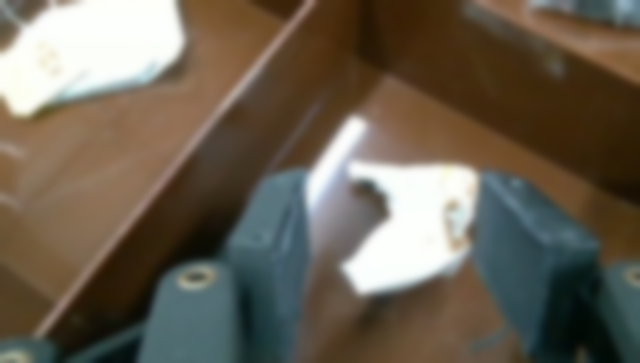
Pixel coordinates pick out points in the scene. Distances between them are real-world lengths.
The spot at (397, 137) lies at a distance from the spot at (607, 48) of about nine centimetres.
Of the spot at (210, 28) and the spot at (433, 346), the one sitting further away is the spot at (210, 28).
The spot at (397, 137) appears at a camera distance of fifteen centimetres.
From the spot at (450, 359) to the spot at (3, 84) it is seventeen centimetres.
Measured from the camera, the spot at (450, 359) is twelve centimetres away.
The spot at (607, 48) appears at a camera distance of fifteen centimetres.
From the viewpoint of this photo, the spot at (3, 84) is sixteen centimetres away.
